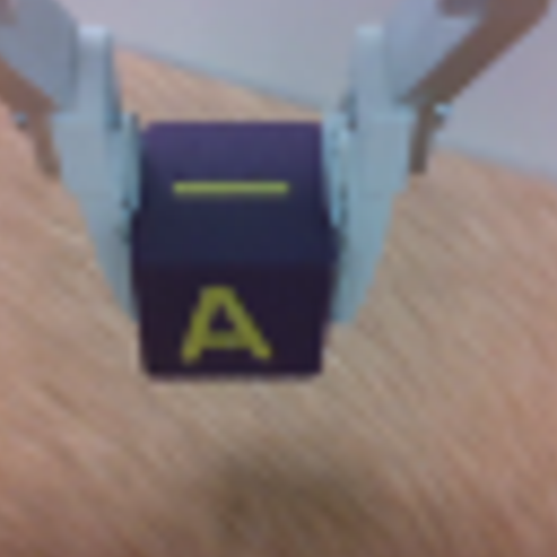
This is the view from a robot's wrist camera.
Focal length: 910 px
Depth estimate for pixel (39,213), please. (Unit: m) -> 0.288 metres.
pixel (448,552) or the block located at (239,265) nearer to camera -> The block located at (239,265).
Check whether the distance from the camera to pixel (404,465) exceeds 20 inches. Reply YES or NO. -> NO.
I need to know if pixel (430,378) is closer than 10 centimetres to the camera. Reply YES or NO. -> NO.
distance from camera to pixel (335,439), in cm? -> 25.1 centimetres.
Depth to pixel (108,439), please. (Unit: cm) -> 24.6 centimetres.
